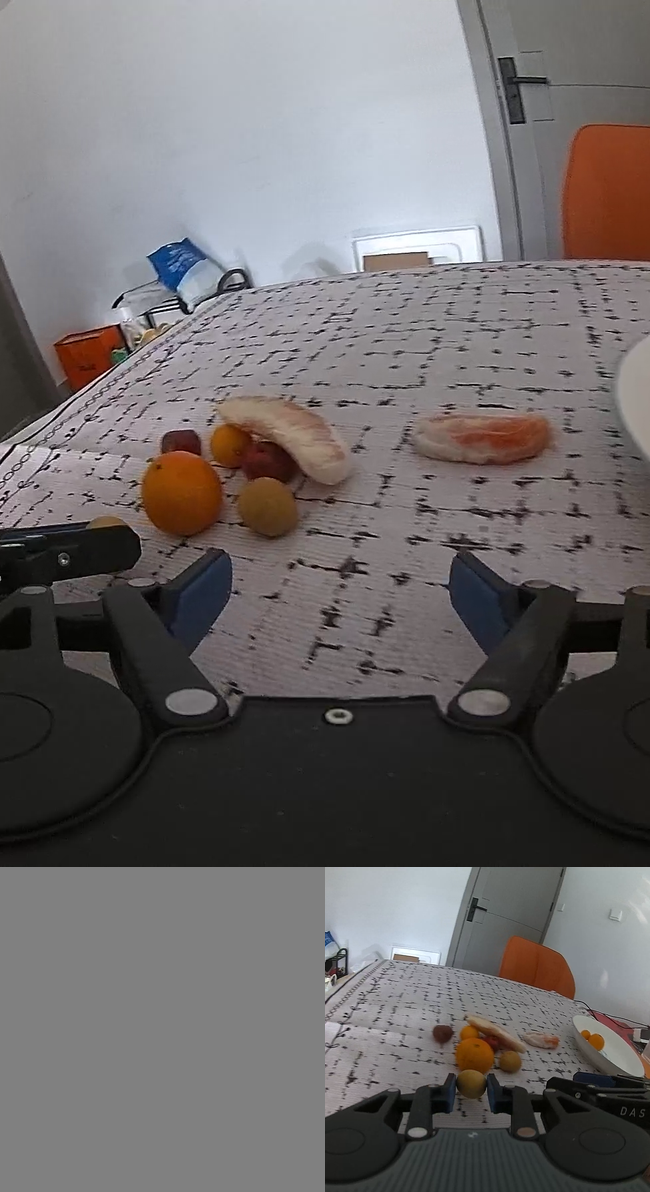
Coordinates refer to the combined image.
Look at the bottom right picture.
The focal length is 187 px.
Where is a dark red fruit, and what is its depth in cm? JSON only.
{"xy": [442, 1032], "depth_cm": 22.8}
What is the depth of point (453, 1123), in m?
0.148
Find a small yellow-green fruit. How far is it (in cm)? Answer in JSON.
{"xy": [471, 1083], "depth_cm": 13.2}
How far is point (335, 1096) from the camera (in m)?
0.125
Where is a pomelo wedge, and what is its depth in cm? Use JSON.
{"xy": [497, 1033], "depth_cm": 24.1}
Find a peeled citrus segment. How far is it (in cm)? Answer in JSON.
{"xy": [542, 1040], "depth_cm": 28.1}
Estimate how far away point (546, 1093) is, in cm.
9.3
